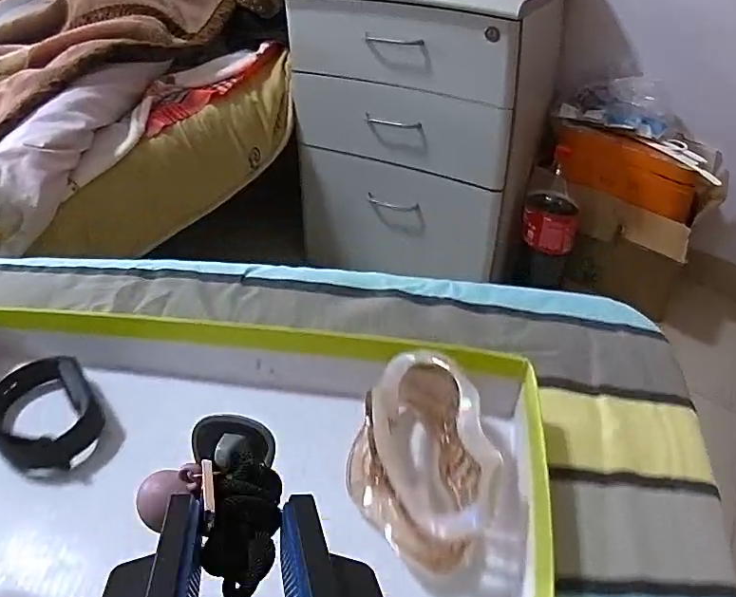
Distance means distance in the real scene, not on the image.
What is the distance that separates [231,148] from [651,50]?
88.4cm

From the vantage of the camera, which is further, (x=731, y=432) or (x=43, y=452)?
(x=731, y=432)

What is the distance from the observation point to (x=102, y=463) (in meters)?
0.22

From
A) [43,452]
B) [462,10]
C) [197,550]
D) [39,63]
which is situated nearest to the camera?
[197,550]

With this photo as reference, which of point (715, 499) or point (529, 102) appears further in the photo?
point (529, 102)

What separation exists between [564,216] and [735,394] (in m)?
0.49

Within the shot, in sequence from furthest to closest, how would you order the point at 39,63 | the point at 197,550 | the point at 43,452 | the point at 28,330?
the point at 39,63 > the point at 28,330 > the point at 43,452 > the point at 197,550

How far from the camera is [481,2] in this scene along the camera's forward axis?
2.470 ft

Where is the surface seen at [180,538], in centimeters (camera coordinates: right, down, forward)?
(-3.1, 4.1, 9.0)

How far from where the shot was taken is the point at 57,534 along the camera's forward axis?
0.19 meters

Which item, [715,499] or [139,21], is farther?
[139,21]

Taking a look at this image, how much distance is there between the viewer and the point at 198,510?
10.2cm

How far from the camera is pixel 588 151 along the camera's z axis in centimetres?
101.6

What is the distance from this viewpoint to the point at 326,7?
857 mm

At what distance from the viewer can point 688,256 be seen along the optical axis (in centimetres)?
121.9

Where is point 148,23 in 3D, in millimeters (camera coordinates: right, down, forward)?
(-351, -491, 887)

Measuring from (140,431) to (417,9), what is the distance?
2.512 ft

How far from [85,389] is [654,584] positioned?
25.6 cm

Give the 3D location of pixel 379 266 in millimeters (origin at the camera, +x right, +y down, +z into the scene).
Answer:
(23, -62, 1123)

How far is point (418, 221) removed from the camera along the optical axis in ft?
3.36

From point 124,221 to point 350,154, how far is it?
16.20 inches

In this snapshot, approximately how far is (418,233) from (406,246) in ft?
0.12

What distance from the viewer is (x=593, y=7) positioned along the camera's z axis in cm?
105.5
